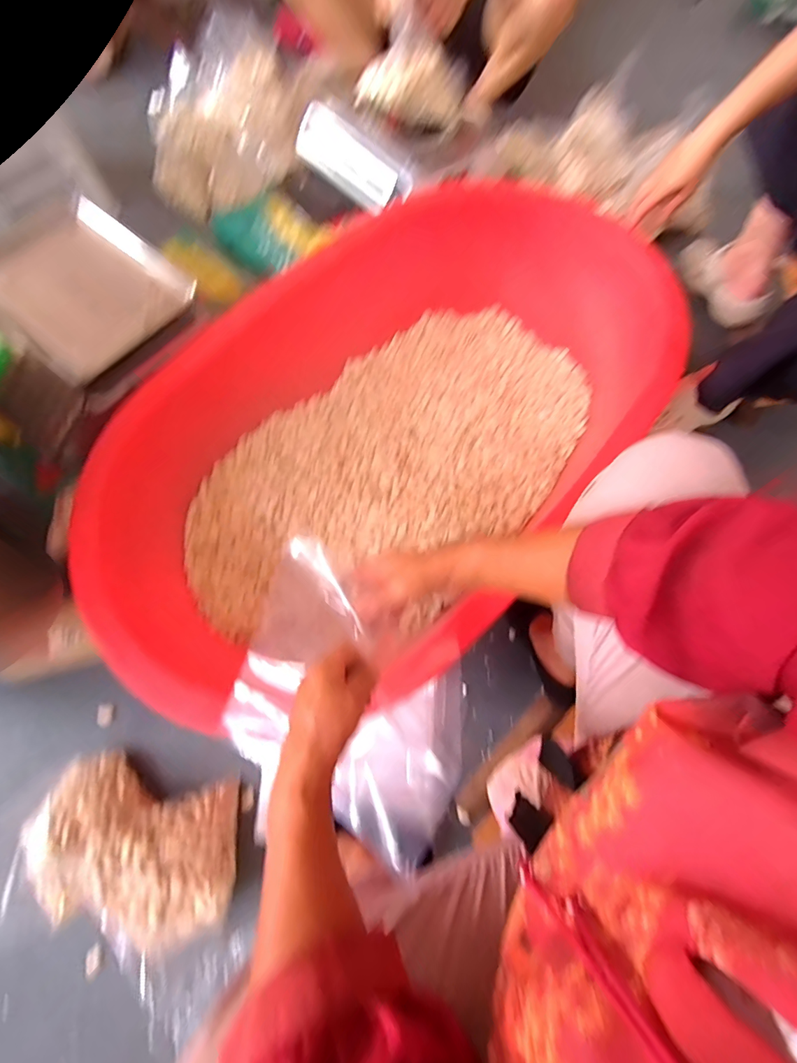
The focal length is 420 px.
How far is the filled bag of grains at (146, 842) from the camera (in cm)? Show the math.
Edge pixels: (20, 849), (237, 849)
Actual span ≈ 30.5 cm
Span in the image = 237 − 20 = 217 px
Distance = focal length × actual span ÷ span in the image = 420 × 30.5 ÷ 217 = 59.0 cm
